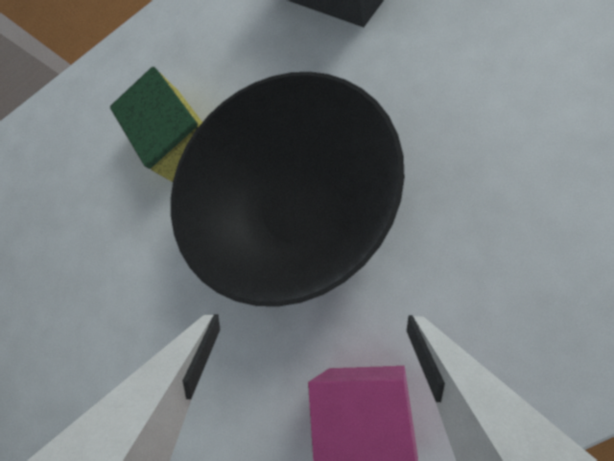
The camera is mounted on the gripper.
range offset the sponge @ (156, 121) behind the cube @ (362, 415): 4.4 in.
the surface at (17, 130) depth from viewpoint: 15.1 in.
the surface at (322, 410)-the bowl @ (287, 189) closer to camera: The surface at (322, 410).
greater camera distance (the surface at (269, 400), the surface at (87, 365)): The surface at (87, 365).
